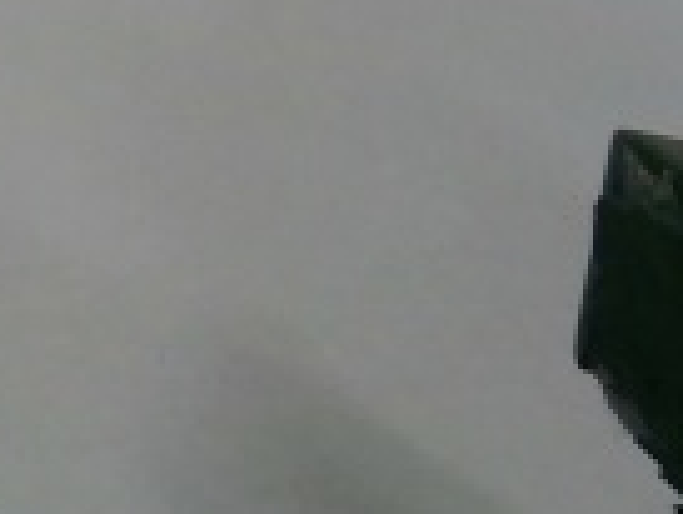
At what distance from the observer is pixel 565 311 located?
0.157m

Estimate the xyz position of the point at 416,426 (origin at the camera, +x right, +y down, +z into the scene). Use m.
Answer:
(0.008, 0.021, 0.148)

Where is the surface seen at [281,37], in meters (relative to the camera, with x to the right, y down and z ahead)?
(-0.010, -0.035, 0.174)

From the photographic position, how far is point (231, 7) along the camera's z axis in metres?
0.176

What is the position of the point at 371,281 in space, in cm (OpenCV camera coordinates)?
(0.3, 0.3, 15.6)

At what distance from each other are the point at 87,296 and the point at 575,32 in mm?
86

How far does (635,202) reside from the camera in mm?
96

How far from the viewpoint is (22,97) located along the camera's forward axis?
165 mm

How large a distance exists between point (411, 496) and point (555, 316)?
0.032 m

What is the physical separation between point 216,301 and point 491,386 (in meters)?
0.037

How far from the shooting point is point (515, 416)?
15.0 centimetres

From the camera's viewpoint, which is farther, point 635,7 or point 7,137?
point 635,7

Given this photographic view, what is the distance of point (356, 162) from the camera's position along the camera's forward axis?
0.165 metres

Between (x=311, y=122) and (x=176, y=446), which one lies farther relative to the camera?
(x=311, y=122)

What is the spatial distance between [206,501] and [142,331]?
0.96 inches

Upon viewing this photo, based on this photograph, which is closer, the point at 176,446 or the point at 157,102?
the point at 176,446

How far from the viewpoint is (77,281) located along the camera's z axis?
152mm

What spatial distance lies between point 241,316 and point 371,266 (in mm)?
19

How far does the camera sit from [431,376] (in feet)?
0.495

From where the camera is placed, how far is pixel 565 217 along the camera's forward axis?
163 mm

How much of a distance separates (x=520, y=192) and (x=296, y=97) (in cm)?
3.5
